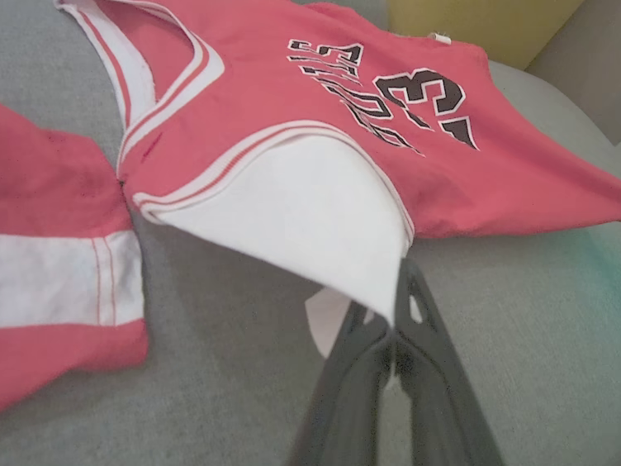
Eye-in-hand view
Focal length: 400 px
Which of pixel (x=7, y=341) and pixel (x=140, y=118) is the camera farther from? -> Pixel (x=140, y=118).
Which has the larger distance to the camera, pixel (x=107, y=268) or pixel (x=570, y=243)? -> Pixel (x=570, y=243).
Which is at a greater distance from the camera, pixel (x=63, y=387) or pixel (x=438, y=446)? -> Pixel (x=63, y=387).
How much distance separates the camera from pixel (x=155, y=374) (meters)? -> 0.176 m.
